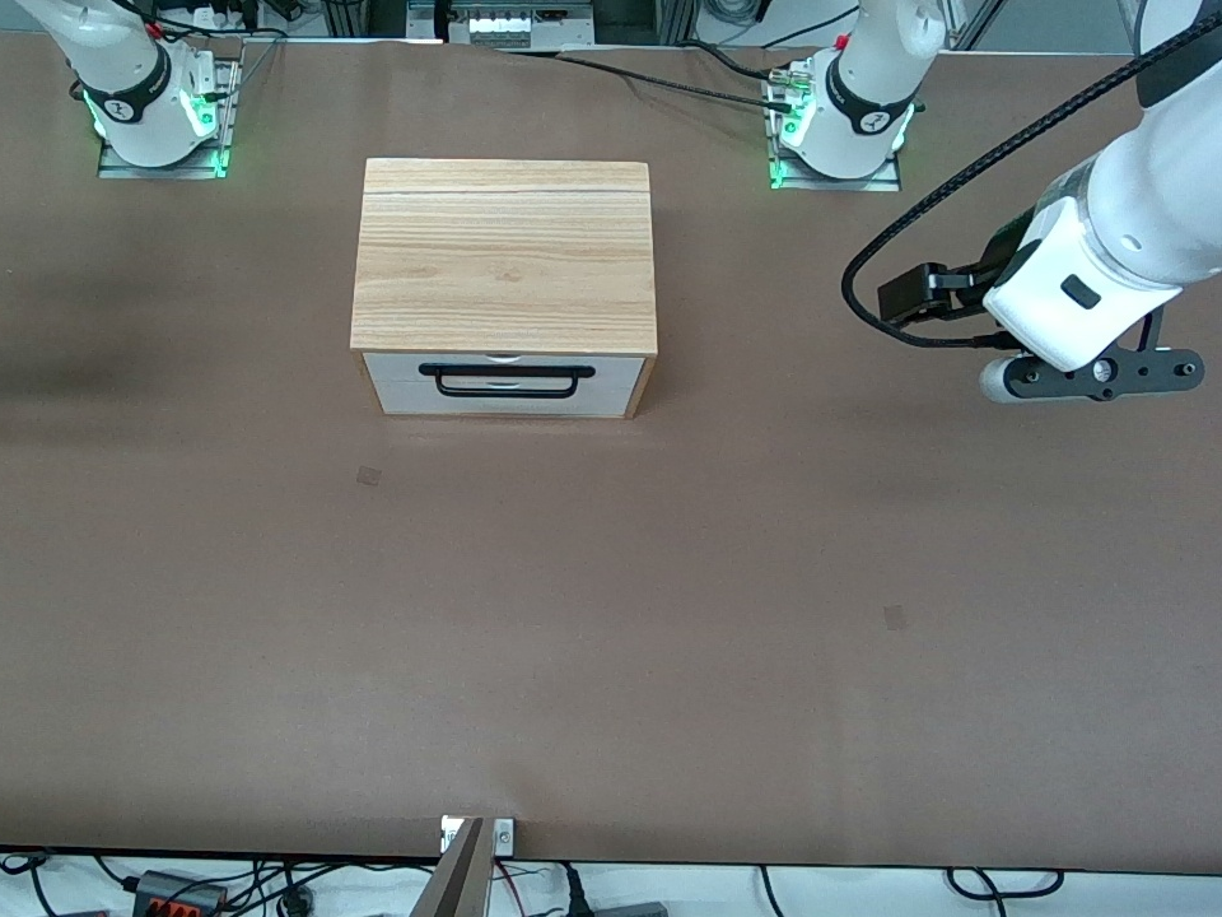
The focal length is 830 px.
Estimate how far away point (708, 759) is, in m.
0.995
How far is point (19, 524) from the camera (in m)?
1.091
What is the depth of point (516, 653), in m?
1.036
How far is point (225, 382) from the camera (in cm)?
115.5
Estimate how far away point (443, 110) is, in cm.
129.3
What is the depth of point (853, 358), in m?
1.164
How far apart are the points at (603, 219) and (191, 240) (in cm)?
63.1
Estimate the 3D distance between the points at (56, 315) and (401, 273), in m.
0.569
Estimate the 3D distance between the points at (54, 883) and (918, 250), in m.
1.411
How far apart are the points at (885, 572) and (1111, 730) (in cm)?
31.2
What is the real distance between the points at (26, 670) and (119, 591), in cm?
14.1
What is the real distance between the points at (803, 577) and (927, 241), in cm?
55.6
